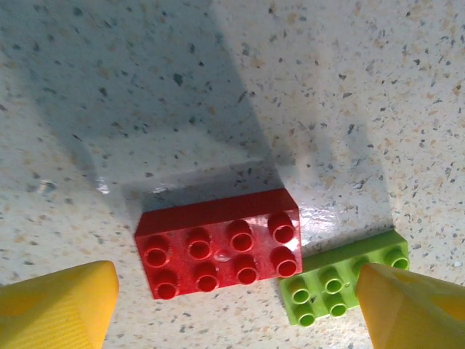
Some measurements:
**Question:** For the lime brick at column 347, row 275, the stationary target, which direction must the red brick at column 217, row 243 be moved horizontally in the image?
**Answer:** right

**Question:** Is it true that advancing the gripper 0.5 in would make its fingertips undershoot the lime brick at column 347, row 275?
**Answer:** yep

